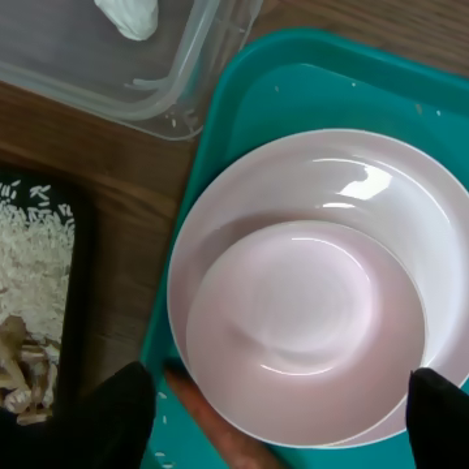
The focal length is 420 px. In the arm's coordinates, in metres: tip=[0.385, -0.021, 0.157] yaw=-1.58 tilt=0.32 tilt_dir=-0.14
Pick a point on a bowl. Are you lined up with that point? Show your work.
Bowl: pixel (295, 325)
Spot straight below the gripper: (270, 256)
Error right in the image: about 0.015 m
Error up in the image: about -0.042 m
Image right, in the arm's axes = (cos(yaw), sin(yaw)) = (cos(-1.58), sin(-1.58)) = (-0.009, -1.000)
Image up, in the arm's axes = (-sin(yaw), cos(yaw)) = (1.000, -0.009)
Move = error right * image right + error up * image up = 0.015 * (-0.009, -1.000) + (-0.042) * (1.000, -0.009) = (-0.042, -0.015) m
Goal = tip + move = (0.385, -0.021) + (-0.042, -0.015) = (0.343, -0.036) m
Distance to move = sqrt((-0.042)^2 + (-0.015)^2) = 0.045 m
Lined up (within 0.02 m)? 0.045 >= 0.02, so no
